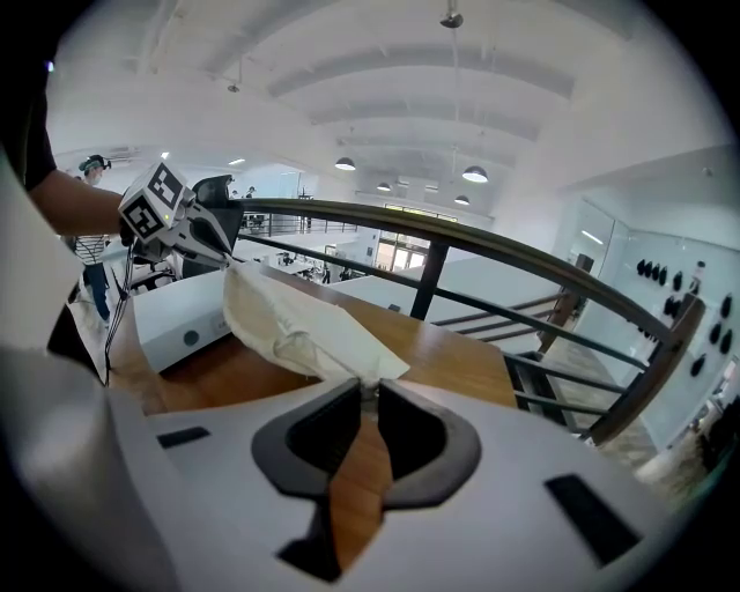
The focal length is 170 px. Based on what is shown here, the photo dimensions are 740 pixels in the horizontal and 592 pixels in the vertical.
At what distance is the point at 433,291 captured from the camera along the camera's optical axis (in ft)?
1.945

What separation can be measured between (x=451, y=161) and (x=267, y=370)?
609.6 centimetres

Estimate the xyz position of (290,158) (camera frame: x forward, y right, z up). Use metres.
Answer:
(3.982, -2.189, 3.769)

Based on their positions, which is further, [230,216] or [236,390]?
[230,216]

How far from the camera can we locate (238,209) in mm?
708

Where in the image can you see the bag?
(294, 325)

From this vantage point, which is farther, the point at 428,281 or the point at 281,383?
the point at 428,281

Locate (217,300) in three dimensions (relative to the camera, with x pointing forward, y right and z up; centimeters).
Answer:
(29.8, -31.4, -1.6)

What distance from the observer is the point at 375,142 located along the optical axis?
13.869ft

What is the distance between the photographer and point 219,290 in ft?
1.082

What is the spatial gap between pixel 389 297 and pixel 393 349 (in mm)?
2061

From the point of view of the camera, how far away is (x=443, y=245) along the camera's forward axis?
0.534m

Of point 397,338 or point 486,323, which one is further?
point 486,323

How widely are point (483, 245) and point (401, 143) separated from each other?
17.968 feet

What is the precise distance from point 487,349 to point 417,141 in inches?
218.18

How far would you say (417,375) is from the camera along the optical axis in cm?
30.1

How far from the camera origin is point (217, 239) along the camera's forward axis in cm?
24.9

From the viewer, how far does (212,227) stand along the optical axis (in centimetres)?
23.7
